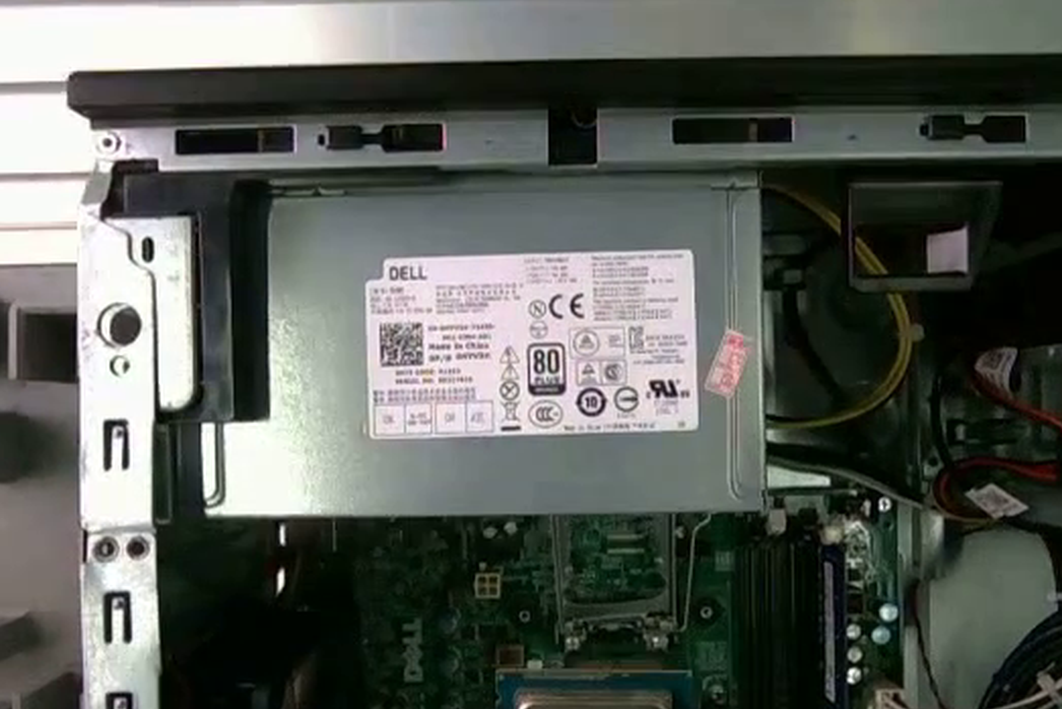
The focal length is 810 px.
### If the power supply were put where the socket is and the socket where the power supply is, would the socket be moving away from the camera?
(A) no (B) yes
A

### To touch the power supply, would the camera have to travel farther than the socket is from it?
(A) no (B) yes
A

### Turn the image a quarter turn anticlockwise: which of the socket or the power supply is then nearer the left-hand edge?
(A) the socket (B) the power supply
B

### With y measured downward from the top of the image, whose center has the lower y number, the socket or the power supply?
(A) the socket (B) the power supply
B

